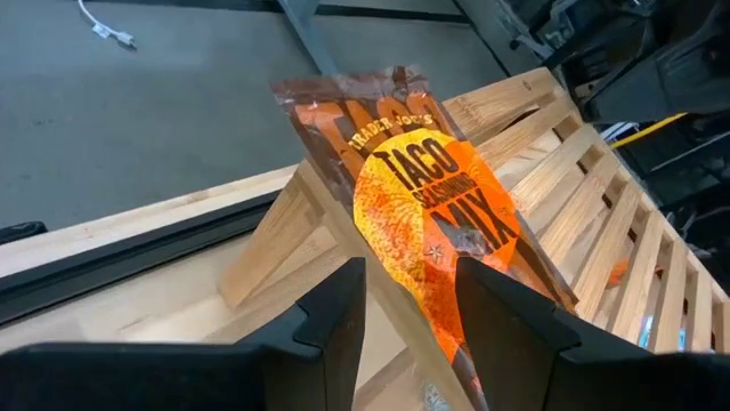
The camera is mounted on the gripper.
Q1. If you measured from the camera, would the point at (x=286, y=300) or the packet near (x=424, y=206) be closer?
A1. the packet near (x=424, y=206)

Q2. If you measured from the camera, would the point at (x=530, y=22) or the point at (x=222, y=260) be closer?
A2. the point at (x=222, y=260)

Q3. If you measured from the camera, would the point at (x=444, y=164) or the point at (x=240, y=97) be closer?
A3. the point at (x=444, y=164)

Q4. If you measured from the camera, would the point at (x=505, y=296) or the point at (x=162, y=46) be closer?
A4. the point at (x=505, y=296)

